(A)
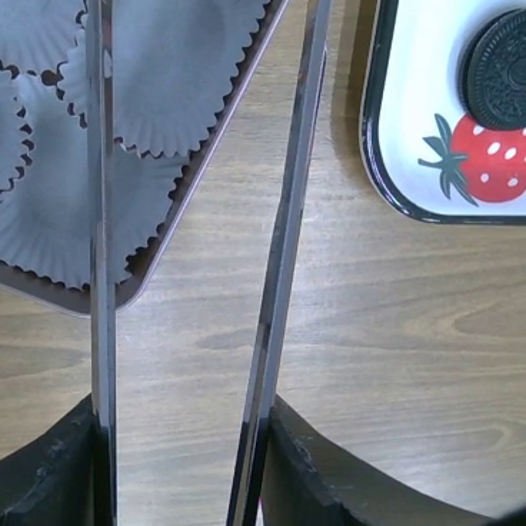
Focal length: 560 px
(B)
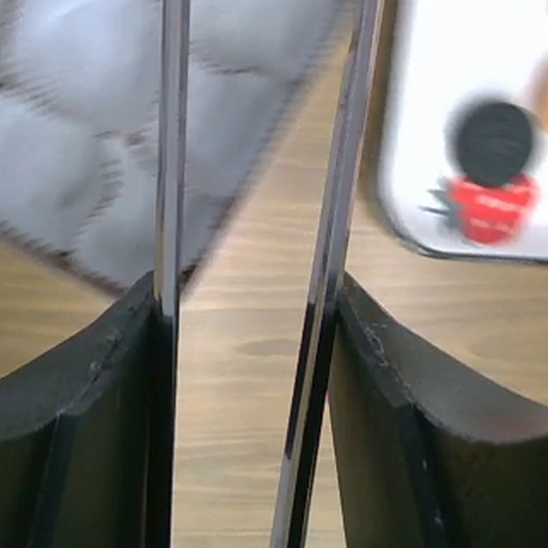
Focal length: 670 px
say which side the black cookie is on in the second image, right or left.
right
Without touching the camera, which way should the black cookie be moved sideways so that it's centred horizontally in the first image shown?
left
